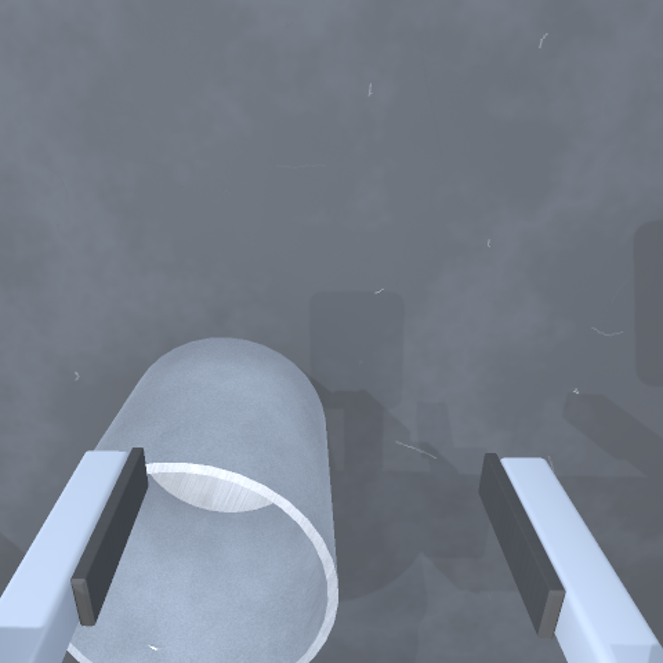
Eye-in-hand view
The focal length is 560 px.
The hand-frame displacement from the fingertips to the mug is 3.8 centimeters to the left, 11.0 centimeters down and 9.3 centimeters forward.
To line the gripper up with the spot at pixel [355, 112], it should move 1.6 centimeters to the right and 6.0 centimeters up.
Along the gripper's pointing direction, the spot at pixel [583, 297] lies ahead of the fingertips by 12.2 centimeters.
